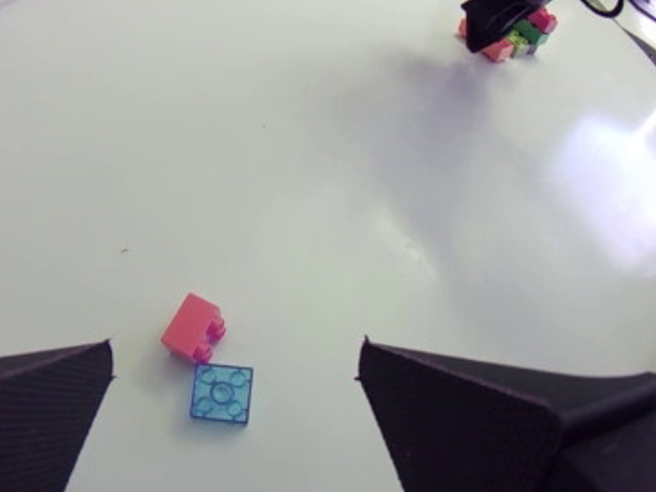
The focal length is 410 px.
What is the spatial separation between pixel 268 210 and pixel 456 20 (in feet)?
1.260

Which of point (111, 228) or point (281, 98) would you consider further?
point (281, 98)

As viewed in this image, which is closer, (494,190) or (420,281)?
(420,281)

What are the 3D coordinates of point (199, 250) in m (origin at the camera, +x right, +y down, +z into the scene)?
(-0.083, 0.003, 0.257)

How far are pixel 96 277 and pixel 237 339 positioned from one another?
10.1cm

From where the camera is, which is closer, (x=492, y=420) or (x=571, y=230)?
(x=492, y=420)

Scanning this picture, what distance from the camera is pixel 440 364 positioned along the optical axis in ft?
0.267

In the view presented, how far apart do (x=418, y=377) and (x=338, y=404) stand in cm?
15.5

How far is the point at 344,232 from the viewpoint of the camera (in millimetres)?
281

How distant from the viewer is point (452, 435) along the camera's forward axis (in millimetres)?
73

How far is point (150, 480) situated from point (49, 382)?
0.163m

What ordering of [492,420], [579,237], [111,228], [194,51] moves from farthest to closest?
[194,51], [579,237], [111,228], [492,420]

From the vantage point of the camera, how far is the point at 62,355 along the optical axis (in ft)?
0.245

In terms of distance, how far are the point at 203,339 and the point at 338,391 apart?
86 millimetres

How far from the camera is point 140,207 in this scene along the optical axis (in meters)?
0.263

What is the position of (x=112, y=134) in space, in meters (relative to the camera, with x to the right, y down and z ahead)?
(-0.169, -0.091, 0.289)

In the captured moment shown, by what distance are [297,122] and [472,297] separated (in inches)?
7.48

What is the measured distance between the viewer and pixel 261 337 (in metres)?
0.238

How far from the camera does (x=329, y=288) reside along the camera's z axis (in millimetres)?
261

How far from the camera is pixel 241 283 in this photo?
252 mm

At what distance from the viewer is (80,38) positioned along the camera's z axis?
0.344 m

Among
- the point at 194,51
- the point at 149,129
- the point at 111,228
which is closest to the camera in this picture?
the point at 111,228

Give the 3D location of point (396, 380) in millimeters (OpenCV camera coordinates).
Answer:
(18, 32, 96)
